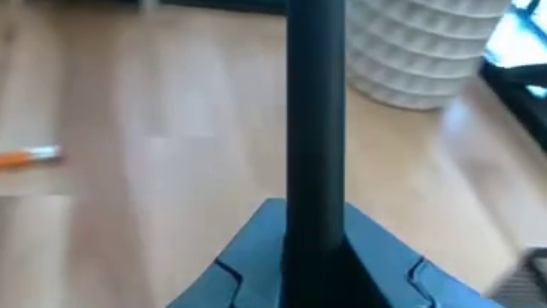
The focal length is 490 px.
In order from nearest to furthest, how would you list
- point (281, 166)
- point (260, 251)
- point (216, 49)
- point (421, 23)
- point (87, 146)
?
point (260, 251) → point (87, 146) → point (281, 166) → point (421, 23) → point (216, 49)

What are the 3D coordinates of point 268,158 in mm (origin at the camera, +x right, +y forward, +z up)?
(-4, 322, -3)

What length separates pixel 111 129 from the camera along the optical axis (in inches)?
12.00

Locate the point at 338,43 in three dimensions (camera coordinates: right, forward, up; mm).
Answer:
(10, 80, 18)

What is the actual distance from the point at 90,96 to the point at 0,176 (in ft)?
0.274

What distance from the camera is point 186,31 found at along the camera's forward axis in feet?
1.328

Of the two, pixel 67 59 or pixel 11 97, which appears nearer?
pixel 11 97

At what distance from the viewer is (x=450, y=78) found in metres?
0.384

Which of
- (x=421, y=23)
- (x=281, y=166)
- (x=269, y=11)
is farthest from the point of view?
(x=269, y=11)

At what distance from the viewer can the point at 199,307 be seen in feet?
0.202

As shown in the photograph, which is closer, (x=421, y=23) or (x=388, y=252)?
(x=388, y=252)

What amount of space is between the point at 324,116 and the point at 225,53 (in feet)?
1.077

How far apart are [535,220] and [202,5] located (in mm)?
316

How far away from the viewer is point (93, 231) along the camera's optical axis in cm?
25.1

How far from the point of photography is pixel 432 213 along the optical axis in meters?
0.324

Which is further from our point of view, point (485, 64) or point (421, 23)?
point (485, 64)

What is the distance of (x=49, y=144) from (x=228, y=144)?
108 mm

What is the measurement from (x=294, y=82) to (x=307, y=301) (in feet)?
0.117

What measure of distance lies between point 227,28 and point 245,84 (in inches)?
3.07

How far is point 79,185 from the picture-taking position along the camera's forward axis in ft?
0.882

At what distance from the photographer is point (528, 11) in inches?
115.66

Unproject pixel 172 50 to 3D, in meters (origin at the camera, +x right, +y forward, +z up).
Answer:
(-0.079, 0.380, 0.080)

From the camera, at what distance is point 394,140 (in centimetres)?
37.1
